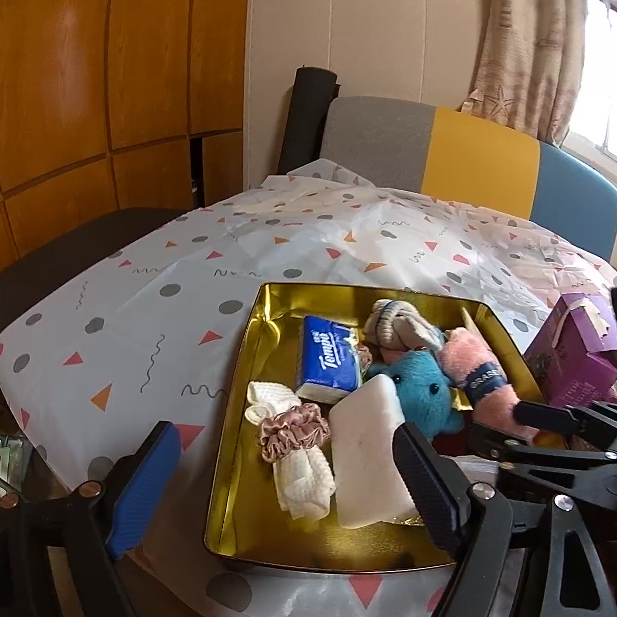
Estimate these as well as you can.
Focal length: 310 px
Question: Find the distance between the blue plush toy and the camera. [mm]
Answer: It's roughly 212 millimeters from the lens.

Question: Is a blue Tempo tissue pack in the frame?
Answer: Yes.

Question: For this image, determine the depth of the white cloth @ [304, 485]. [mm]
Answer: The camera is 194 millimeters from the white cloth @ [304, 485].

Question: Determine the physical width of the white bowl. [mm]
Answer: I can't see the white bowl here.

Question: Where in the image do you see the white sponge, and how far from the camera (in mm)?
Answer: [365, 461], 184 millimeters

